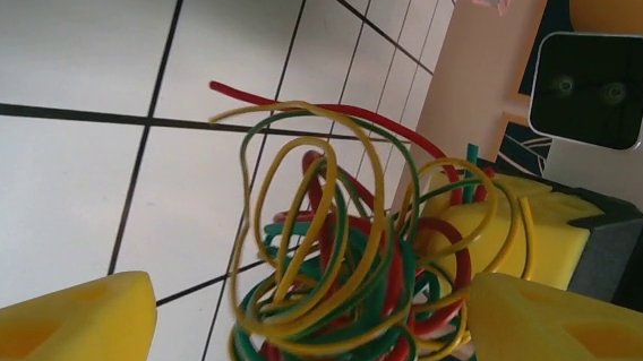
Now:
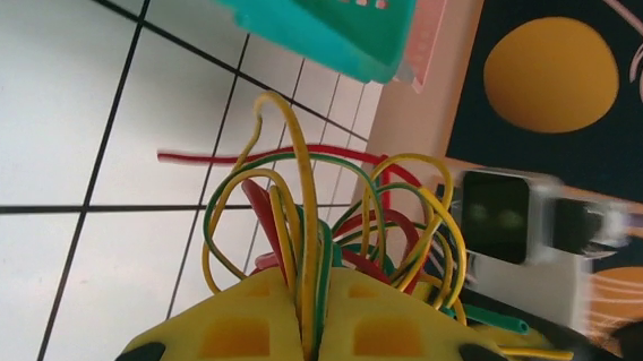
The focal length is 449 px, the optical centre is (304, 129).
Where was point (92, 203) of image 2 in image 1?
[156, 115]
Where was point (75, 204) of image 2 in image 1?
[139, 114]
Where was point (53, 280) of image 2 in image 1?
[118, 199]
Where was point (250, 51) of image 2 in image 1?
out of view
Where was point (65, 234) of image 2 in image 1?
[129, 149]
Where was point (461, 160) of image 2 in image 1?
hidden
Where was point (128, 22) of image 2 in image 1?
out of view
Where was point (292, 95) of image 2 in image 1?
[365, 12]
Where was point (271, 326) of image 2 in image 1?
on the gripper
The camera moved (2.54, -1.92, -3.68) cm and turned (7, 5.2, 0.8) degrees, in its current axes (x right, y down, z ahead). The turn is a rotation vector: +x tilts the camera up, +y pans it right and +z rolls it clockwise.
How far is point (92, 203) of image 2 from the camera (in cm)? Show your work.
In image 1: (156, 115)
Lens distortion: small
With the camera's turn undone = (156, 115) rotated by (-7, -5.2, -0.8) degrees = (109, 173)
Parallax in y = 173 - 203 = -30 px
Pixels from centre = 173 - 129 = 44 px
Depth = (focal length × move down - pixels from centre × move ahead) / parallax = (449 × (-1.92) - 44 × (-3.68)) / (-30) = (-862.08 - (-161.92)) / (-30) = -700.16 / (-30) = 23.3 cm
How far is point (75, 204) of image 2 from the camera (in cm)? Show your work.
In image 1: (139, 114)
Lens distortion: small
With the camera's turn undone = (139, 114) rotated by (-7, -5.2, -0.8) degrees = (90, 172)
Parallax in y = 172 - 204 = -32 px
Pixels from centre = 172 - 129 = 43 px
Depth = (focal length × move down - pixels from centre × move ahead) / parallax = (449 × (-1.92) - 43 × (-3.68)) / (-32) = (-862.08 - (-158.24)) / (-32) = -703.84 / (-32) = 22.0 cm
